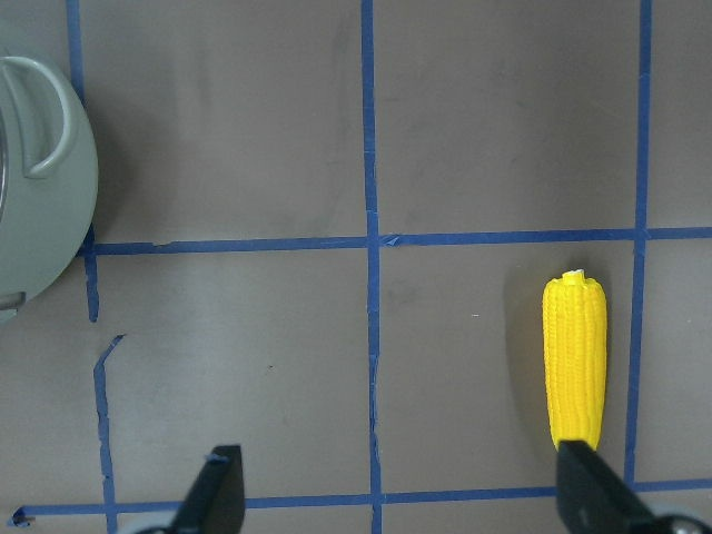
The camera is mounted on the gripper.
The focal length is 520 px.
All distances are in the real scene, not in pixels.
The straight-line distance between point [215, 322] and point [642, 305] is 37.7 cm.
The estimated depth of point [215, 322] from the camera is 44.9 cm.
The distance between the lens and point [41, 92] is 32.4 cm.
Point [505, 207] and point [16, 82] are 36.3 cm apart.
In the real scene, point [226, 487] and point [511, 234] are separated by 36.8 cm, point to point.
Relative to point [226, 487], point [505, 207] is further back by 31.5 cm.
